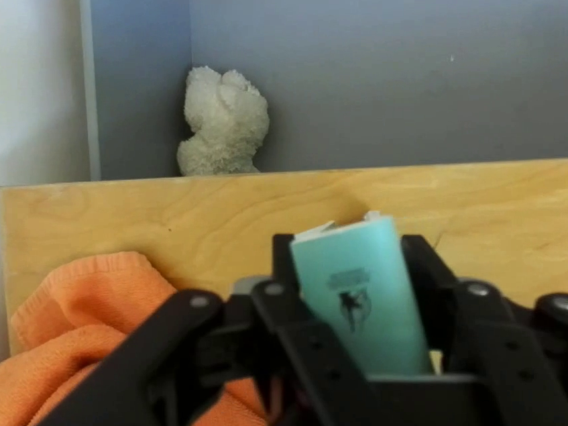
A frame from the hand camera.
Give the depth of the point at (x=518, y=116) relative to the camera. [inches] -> approx. 17.5 in
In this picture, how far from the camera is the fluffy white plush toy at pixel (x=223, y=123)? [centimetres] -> approx. 48.1 cm
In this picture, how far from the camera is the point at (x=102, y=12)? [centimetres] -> approx. 44.6 cm
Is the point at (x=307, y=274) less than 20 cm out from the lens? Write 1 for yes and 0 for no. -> 1
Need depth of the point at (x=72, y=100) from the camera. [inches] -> approx. 20.8 in
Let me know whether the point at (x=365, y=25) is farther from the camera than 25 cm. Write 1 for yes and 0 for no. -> 1
